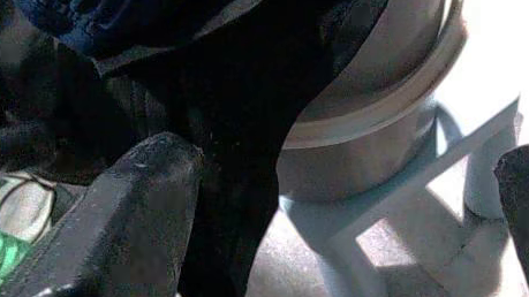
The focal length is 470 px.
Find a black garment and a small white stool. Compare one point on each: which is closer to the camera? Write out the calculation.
Black garment: pixel (293, 21), depth ≈ 20.2 cm
Small white stool: pixel (480, 93), depth ≈ 50.1 cm
Compare the depths: 20.2 < 50.1
Closer to the camera: black garment
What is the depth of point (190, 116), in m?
0.22
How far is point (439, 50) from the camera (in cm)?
34.6
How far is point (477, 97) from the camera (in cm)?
49.9
